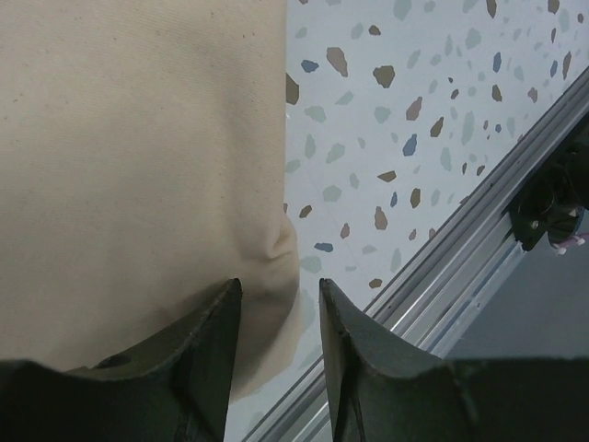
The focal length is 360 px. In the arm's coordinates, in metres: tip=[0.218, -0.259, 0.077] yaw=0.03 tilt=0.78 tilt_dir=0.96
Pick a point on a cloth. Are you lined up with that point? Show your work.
Cloth: pixel (142, 106)
Where the gripper would land, going straight down: (252, 262)
Gap right in the picture: about -0.040 m
Gap up in the picture: about 0.071 m
Picture right, in the arm's axes = (cos(yaw), sin(yaw)) = (cos(0.03), sin(0.03)) = (1.000, 0.030)
Picture up, in the arm's axes = (-sin(yaw), cos(yaw)) = (-0.030, 1.000)
Move = gap right * picture right + gap up * picture up = -0.040 * (1.000, 0.030) + 0.071 * (-0.030, 1.000) = (-0.042, 0.070) m
New position = tip + move = (0.218, -0.259) + (-0.042, 0.070) = (0.176, -0.189) m
Distance to move = sqrt((-0.042)^2 + 0.070^2) = 0.082 m
Lined up (within 0.02 m)? 0.082 >= 0.02, so no
